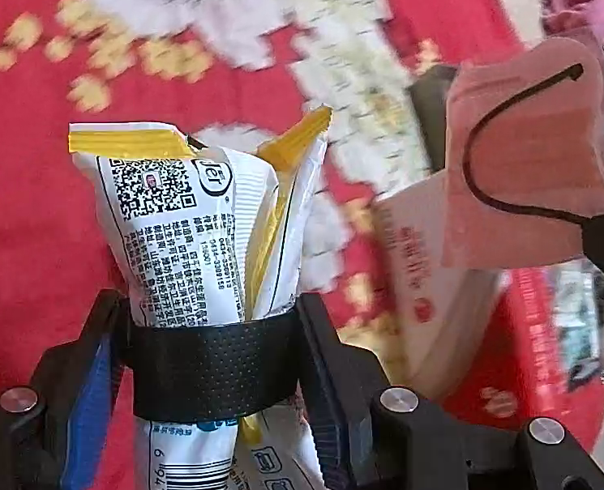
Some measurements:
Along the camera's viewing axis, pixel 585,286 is 398 mm out.
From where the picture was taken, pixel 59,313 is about 208 mm away.
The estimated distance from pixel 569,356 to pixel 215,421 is 357 mm.
